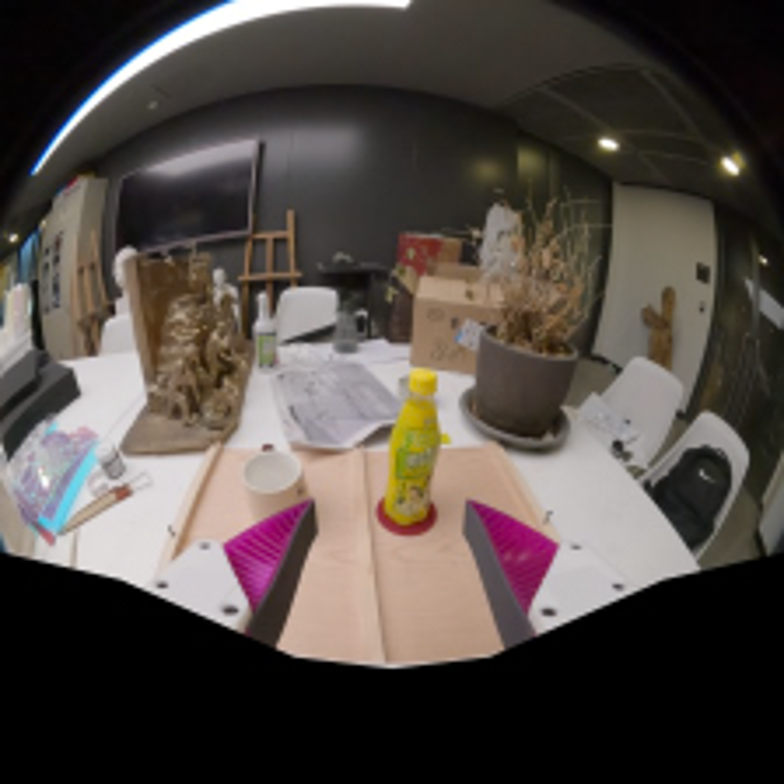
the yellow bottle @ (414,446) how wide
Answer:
0.050 m
